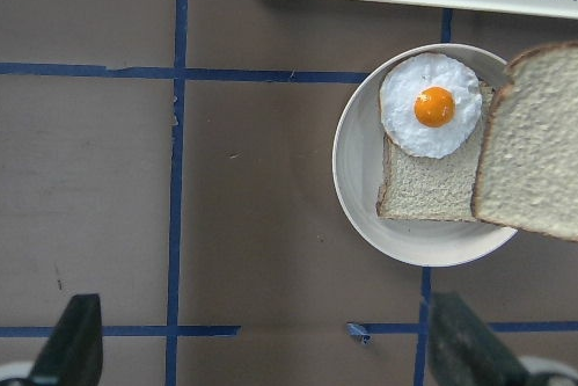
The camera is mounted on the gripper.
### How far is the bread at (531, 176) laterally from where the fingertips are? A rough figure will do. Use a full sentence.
Seen from the wrist camera, the bread at (531, 176) is offset from the fingertips by 184 millimeters right.

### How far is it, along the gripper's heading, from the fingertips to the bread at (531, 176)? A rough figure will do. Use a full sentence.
The approach-axis offset between the TCP and the bread at (531, 176) is 182 millimeters.

